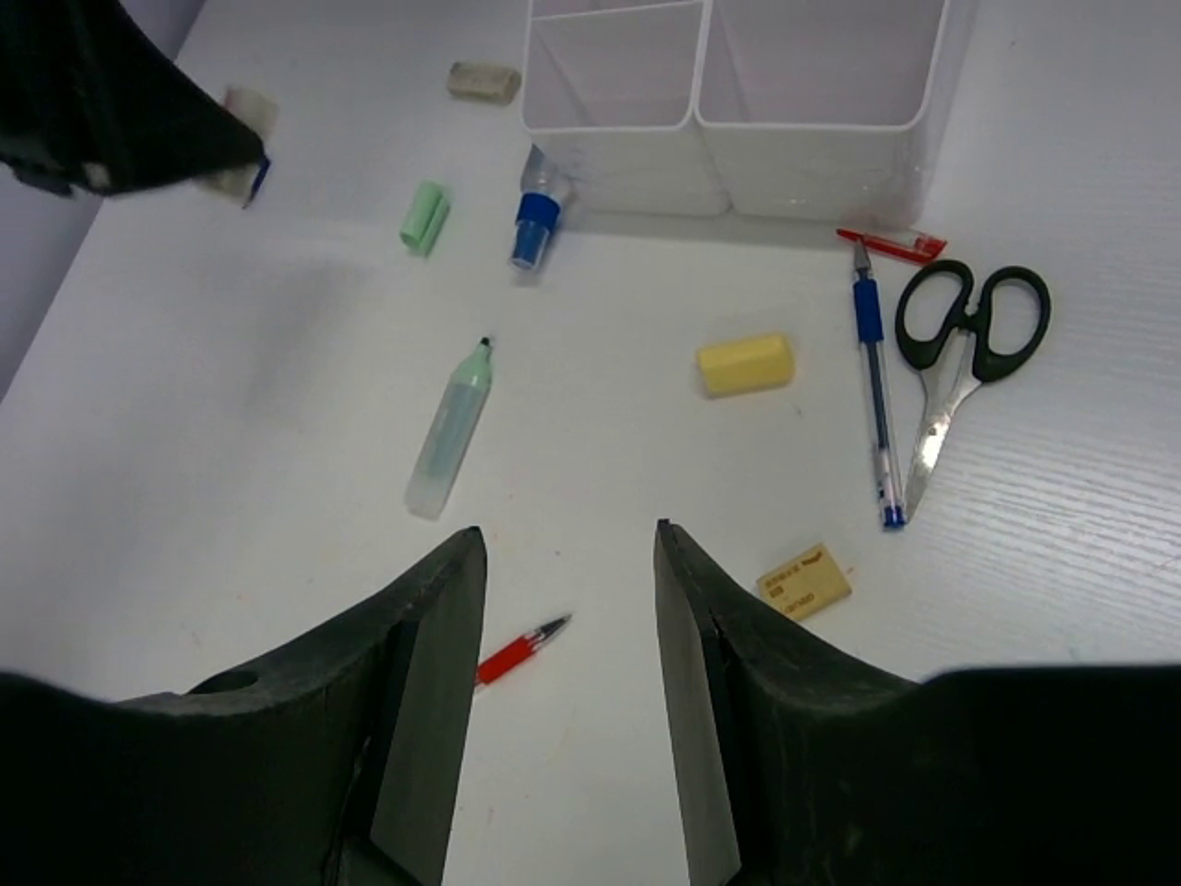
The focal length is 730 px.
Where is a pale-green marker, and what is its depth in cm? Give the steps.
Position in the image: (469, 386)
Opposite edges: (418, 515), (488, 339)
Span in pixels = √((488 - 418)² + (515 - 339)²) = 189 px
Physical span ≈ 10.5 cm
Distance from the camera = focal length × physical span / span in pixels = 730 × 10.5 / 189 = 40.6 cm
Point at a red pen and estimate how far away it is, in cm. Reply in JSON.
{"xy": [526, 645], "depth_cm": 34.6}
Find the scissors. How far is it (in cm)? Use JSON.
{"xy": [953, 377], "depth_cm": 30.5}
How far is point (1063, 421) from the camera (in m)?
0.28
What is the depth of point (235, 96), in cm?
35.8
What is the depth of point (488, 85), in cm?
47.2
